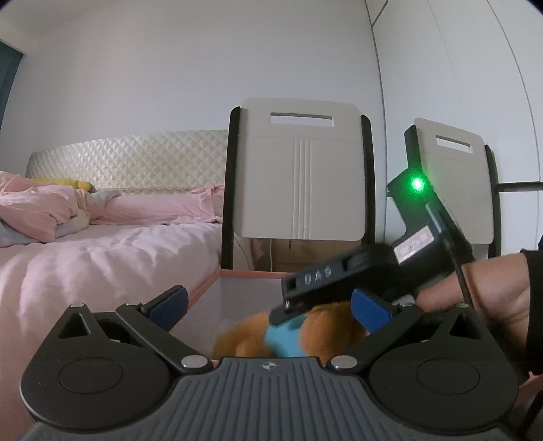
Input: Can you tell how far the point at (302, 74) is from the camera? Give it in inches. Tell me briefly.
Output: It's roughly 53.0 in from the lens.
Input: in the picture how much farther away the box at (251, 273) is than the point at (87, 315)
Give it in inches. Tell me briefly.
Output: It's 16.5 in farther away.
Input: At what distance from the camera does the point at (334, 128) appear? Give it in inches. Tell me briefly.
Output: Around 21.6 in.
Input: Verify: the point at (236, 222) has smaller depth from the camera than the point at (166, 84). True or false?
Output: True
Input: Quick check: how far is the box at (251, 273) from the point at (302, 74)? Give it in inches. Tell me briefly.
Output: That's roughly 53.6 in.
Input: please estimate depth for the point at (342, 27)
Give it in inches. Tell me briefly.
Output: The point at (342, 27) sits about 51.9 in away.
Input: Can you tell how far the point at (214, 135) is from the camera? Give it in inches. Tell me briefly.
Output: Somewhere near 49.9 in.
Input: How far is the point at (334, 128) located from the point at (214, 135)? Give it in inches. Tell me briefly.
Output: About 34.8 in, straight-line.
